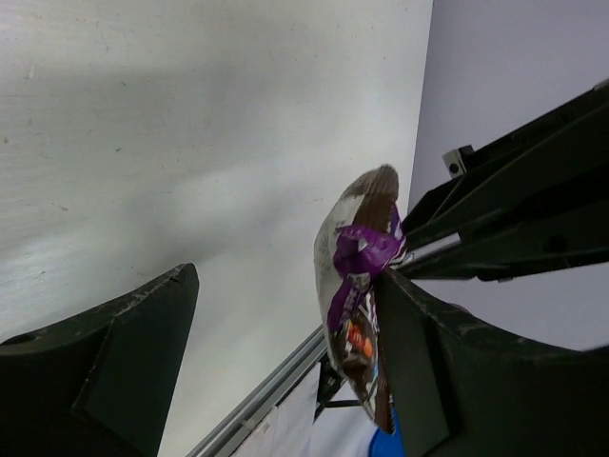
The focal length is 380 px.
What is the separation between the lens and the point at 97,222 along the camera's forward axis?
17.7 cm

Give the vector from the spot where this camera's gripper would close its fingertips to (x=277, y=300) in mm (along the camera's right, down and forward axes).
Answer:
(-13, 45, 191)

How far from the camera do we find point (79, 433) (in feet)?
0.243

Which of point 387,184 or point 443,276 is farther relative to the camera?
point 443,276

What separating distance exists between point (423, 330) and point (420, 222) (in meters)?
0.114

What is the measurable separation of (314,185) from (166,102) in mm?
184

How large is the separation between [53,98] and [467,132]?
641mm

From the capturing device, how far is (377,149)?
486mm

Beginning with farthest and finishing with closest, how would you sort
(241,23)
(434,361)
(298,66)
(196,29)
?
(298,66) → (241,23) → (196,29) → (434,361)

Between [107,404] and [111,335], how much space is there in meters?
0.015

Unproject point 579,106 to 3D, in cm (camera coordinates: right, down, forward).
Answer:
(12.1, -5.4, 15.7)

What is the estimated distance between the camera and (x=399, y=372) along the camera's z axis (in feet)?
0.368

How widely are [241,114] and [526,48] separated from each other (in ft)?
1.781

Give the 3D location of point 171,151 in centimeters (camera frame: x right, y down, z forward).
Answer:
(-6.9, -4.4, 20.6)

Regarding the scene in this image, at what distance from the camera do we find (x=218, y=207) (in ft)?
0.813

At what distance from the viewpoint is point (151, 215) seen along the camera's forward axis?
20.4 cm

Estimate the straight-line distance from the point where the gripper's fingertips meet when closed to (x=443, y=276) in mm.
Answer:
74

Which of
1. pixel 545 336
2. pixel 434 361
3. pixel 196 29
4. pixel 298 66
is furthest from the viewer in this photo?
pixel 545 336

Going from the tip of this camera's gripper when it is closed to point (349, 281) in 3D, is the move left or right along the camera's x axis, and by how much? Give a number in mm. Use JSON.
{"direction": "right", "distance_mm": 25}

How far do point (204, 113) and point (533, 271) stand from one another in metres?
0.190

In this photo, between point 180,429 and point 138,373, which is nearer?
point 138,373

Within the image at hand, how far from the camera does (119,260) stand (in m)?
0.191

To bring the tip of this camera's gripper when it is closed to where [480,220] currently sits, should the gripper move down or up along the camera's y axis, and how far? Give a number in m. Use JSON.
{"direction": "up", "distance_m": 0.022}

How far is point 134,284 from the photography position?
0.664 ft

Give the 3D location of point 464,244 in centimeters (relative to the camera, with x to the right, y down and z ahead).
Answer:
(7.3, 0.5, 16.3)

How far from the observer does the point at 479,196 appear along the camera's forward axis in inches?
6.24
